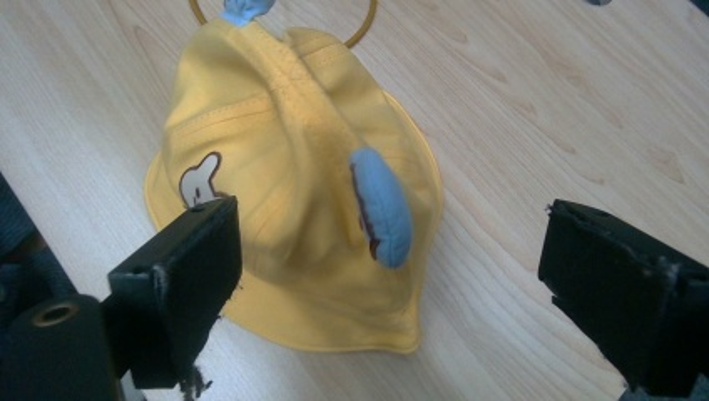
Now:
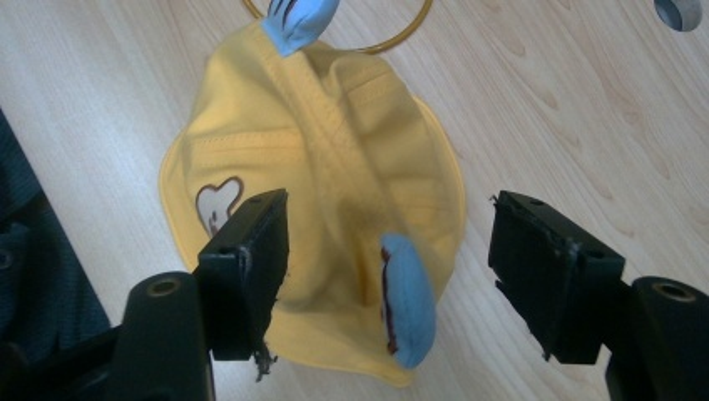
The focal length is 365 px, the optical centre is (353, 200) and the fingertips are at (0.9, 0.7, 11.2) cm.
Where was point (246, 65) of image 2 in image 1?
[211, 50]
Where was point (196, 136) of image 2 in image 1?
[173, 126]
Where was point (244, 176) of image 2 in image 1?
[221, 148]
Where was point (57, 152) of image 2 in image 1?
[43, 182]
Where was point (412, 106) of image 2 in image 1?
[367, 74]
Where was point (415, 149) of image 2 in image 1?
[378, 111]
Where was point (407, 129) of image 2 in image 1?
[366, 93]
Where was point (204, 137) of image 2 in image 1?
[180, 125]
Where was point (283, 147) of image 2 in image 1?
[253, 113]
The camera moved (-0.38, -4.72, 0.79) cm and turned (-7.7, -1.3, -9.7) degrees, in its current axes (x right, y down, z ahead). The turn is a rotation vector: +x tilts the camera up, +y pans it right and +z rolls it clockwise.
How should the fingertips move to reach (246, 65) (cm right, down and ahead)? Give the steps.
Match in image 1: (211, 50)
Lens distortion: small
Without the rotation = (211, 50) rotated by (7.7, 1.3, 9.7) degrees = (244, -33)
Disparity in y = -33 − 65 = -98 px
Pixels from centre = -33 − 200 = -233 px
Depth = (focal length × move down − pixels from centre × move ahead) ÷ disparity = (365 × (-4.72) − (-233) × 0.79) ÷ (-98) = (-1722.8 − (-184.07)) ÷ (-98) = -1538.73 ÷ (-98) = 15.7 cm
Right of the camera = (x − centre x) × depth ÷ focal length = (246 − 353) × 15.7 ÷ 365 = -4.6 cm
Down from the camera = (y − centre y) × depth ÷ focal length = (65 − 200) × 15.7 ÷ 365 = -5.8 cm
Offset = (right, down, depth) − fingertips = (-4.6, -5.8, 15.7) − (0.9, 0.7, 11.2) = (-5.5, -6.5, 4.5) cm
If I closed now, would that point be between the fingertips? no
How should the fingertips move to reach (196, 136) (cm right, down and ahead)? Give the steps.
Match in image 1: (173, 126)
Lens distortion: small
Without the rotation = (173, 126) rotated by (7.7, 1.3, 9.7) degrees = (195, 44)
Disparity in y = 44 − 136 = -92 px
Pixels from centre = 44 − 200 = -156 px
Depth = (focal length × move down − pixels from centre × move ahead) ÷ disparity = (365 × (-4.72) − (-156) × 0.79) ÷ (-92) = (-1722.8 − (-123.24)) ÷ (-92) = -1599.56 ÷ (-92) = 17.4 cm
Right of the camera = (x − centre x) × depth ÷ focal length = (196 − 353) × 17.4 ÷ 365 = -7.5 cm
Down from the camera = (y − centre y) × depth ÷ focal length = (136 − 200) × 17.4 ÷ 365 = -3.1 cm
Offset = (right, down, depth) − fingertips = (-7.5, -3.1, 17.4) − (0.9, 0.7, 11.2) = (-8.4, -3.8, 6.2) cm
If I closed now, would that point be between the fingertips? no
